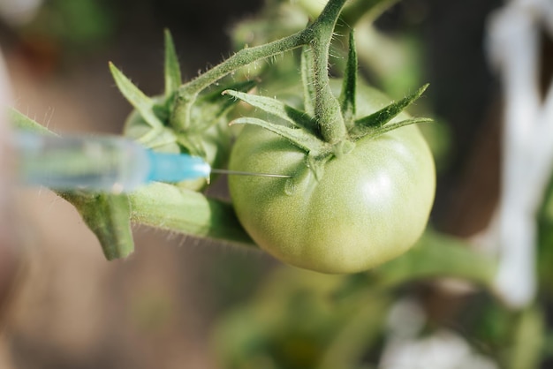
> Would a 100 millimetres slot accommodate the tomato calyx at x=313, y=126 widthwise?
Yes.
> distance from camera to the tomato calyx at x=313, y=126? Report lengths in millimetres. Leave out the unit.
276
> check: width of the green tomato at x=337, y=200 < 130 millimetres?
Yes.
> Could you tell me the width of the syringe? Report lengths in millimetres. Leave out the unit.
14
